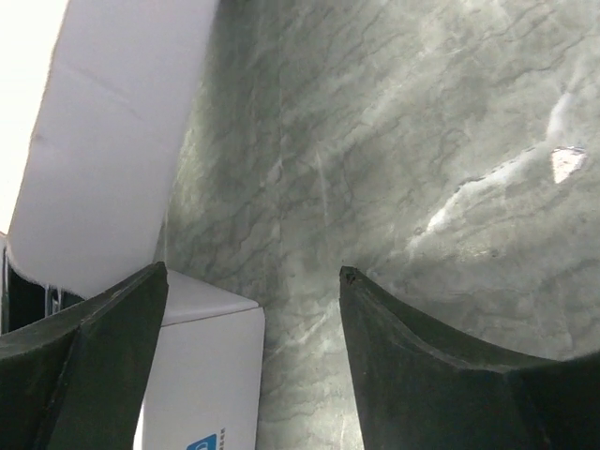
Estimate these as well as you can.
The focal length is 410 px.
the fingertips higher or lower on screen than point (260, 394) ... Higher
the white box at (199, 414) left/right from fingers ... Left: 0.02 m
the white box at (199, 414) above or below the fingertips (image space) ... Below
